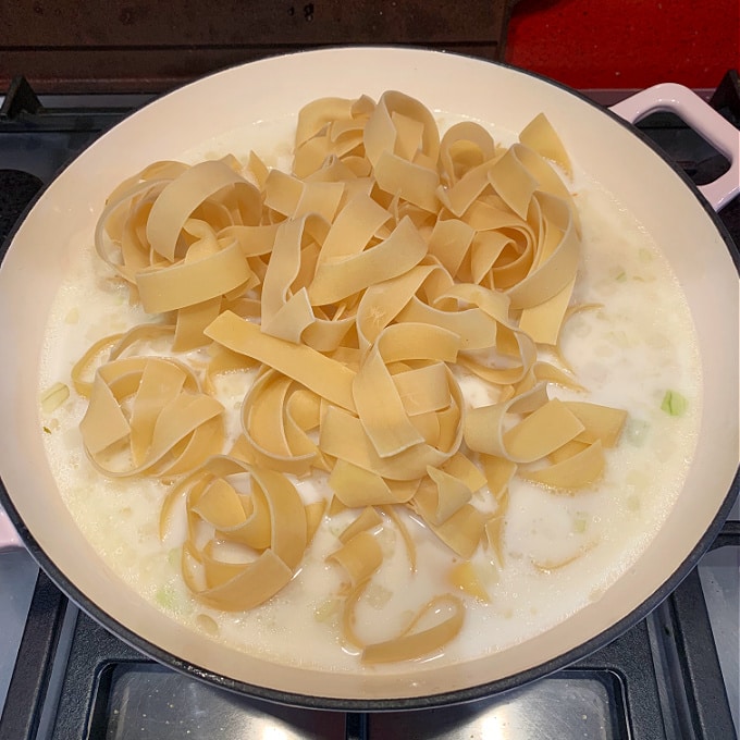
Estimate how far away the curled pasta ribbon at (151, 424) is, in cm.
32.4
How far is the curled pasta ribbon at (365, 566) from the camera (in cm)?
29.5
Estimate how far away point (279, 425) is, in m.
0.322
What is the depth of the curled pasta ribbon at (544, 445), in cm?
31.3
